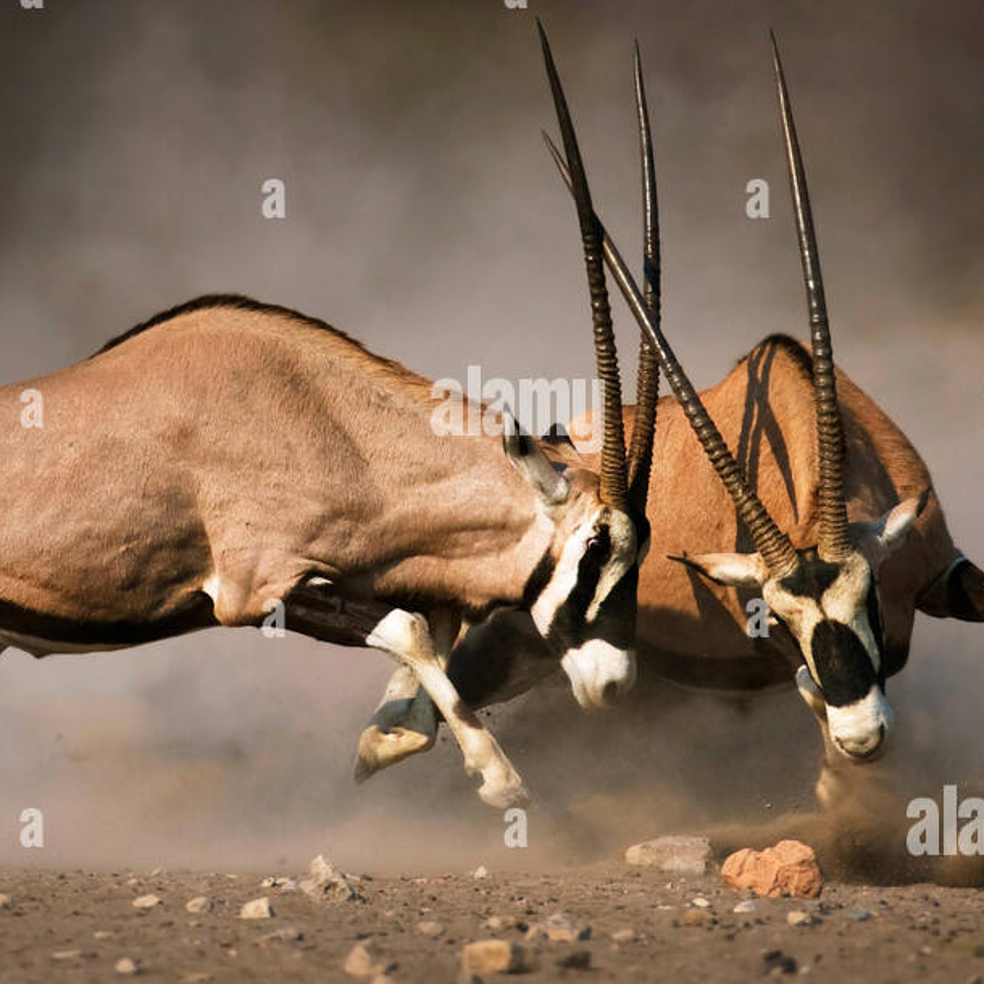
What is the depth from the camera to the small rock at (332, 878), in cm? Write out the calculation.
Edge pixels: (300, 881), (358, 882)
Physical size across the line of sight ≈ 18.4 cm
Size in pixels = √((358 - 300)² + (882 - 881)²) = 58 px
Focal length ≈ 2140 px
Distance = focal length × physical size / size in pixels = 2140 × 18.4 / 58 = 678.9 cm
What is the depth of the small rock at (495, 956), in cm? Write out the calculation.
Edge pixels: (460, 962), (529, 952)
Physical size across the line of sight ≈ 18.2 cm
Size in pixels = √((529 - 460)² + (962 - 952)²) = 70 px
Distance = focal length × physical size / size in pixels = 2140 × 18.2 / 70 = 556.4 cm
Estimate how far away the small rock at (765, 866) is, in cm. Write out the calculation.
Edge pixels: (720, 869), (820, 869)
Physical size across the line of sight ≈ 33.0 cm
Size in pixels = 820 - 720 = 100 px
Distance = focal length × physical size / size in pixels = 2140 × 33.0 / 100 = 706.2 cm
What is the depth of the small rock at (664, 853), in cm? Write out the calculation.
Edge pixels: (624, 853), (714, 857)
Physical size across the line of sight ≈ 33.1 cm
Size in pixels = √((714 - 624)² + (857 - 853)²) = 90 px
Distance = focal length × physical size / size in pixels = 2140 × 33.1 / 90 = 787.0 cm
